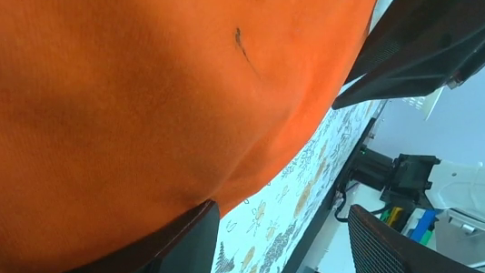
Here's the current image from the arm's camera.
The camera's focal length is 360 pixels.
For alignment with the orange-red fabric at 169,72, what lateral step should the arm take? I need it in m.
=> 0.025m to the left.
